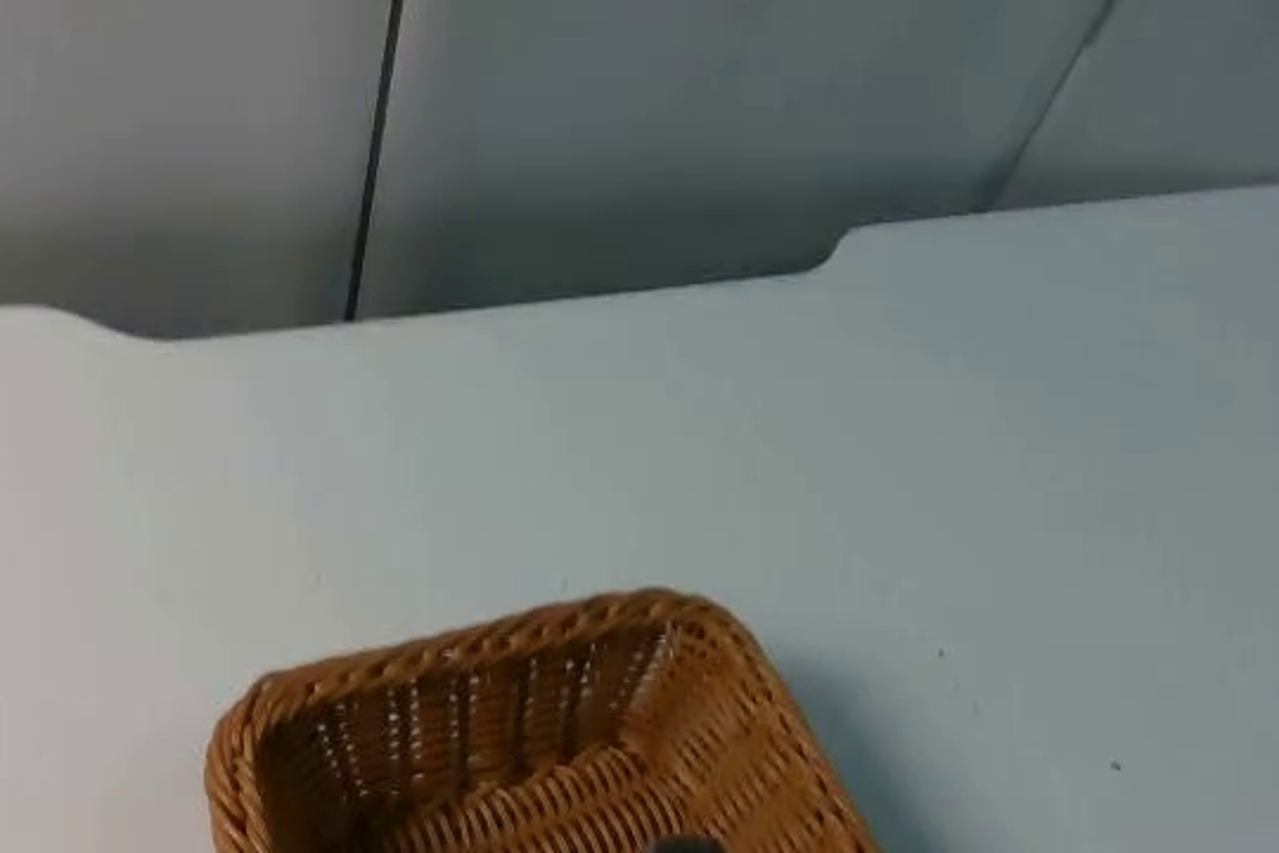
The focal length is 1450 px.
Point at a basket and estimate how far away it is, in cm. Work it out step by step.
Location: (463, 645)
Endpoints: (211, 825), (863, 825)
Size in the image = 863 − 211 = 652 px
Physical size ≈ 20.5 cm
Depth = focal length × physical size ÷ size in the image = 1450 × 20.5 ÷ 652 = 45.6 cm
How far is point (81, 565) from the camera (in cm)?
54.5
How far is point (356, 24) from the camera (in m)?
0.602
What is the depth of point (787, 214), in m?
0.812
